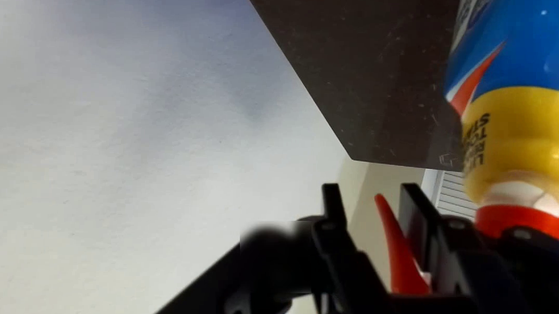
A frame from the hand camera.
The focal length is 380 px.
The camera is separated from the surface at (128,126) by 58.7 cm.
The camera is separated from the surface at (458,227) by 12.2 cm.
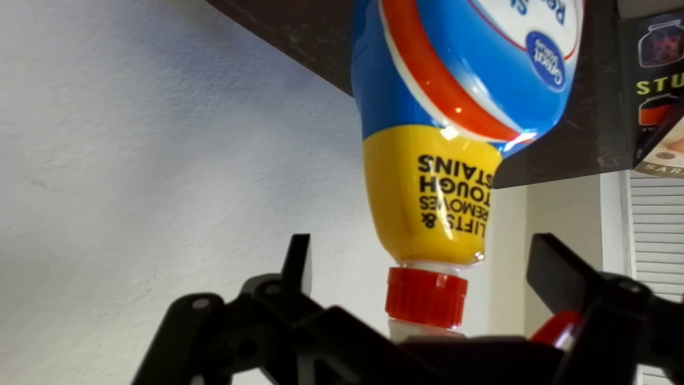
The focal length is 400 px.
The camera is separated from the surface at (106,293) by 47.2 cm.
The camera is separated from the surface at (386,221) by 15.9 cm.
